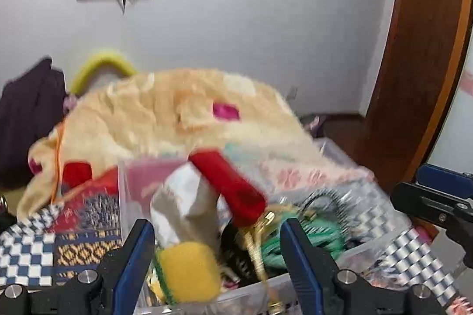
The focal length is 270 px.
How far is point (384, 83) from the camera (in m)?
1.926
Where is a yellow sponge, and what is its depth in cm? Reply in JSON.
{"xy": [188, 271], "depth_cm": 14.4}
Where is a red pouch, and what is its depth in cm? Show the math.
Location: (229, 183)
Edge pixels: (207, 150), (257, 220)
Span in pixels = √((257 - 207)² + (220 - 150)²) = 86 px
Physical span ≈ 5.9 cm
Distance = focal length · physical span / span in pixels = 270 · 5.9 / 86 = 18.5 cm
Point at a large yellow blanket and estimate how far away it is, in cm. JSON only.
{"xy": [183, 119], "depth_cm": 71.2}
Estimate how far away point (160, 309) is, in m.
0.142
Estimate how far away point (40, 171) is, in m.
0.522
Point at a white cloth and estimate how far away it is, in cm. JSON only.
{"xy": [185, 207], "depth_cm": 19.0}
